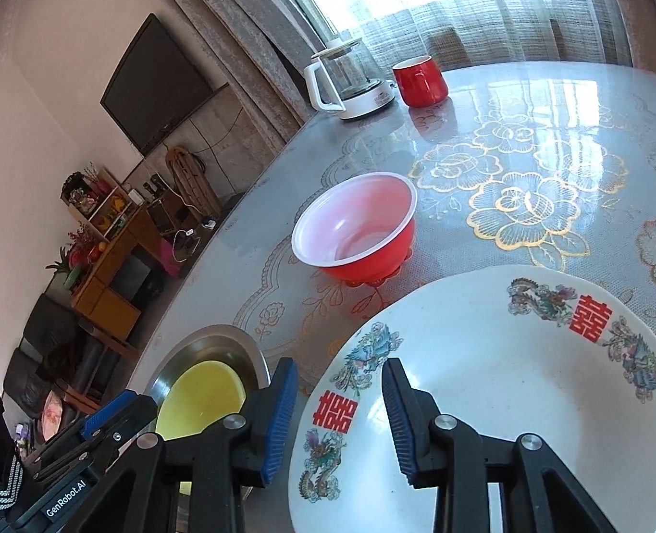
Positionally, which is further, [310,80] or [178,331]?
[310,80]

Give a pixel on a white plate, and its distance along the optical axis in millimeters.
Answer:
(513, 384), 127 millimeters

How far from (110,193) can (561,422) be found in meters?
3.278

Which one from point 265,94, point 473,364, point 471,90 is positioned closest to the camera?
point 473,364

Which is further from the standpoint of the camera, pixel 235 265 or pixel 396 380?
pixel 235 265

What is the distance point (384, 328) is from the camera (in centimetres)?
16.4

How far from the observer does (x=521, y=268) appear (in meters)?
0.139

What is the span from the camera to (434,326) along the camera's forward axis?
0.155 m

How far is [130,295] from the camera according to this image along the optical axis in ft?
8.099

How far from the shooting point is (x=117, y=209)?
237.4 cm

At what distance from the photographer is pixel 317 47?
0.833m

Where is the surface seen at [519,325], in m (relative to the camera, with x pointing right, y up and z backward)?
(0.103, -0.031, -0.133)

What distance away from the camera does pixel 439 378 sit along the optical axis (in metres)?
0.149

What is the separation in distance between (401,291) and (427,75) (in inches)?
16.11

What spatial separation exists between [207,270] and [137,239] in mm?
2391

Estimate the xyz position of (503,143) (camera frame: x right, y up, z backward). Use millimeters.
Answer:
(216, 158, -298)

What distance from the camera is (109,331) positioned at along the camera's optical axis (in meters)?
2.002

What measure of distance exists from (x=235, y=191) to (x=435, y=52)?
1.374 metres
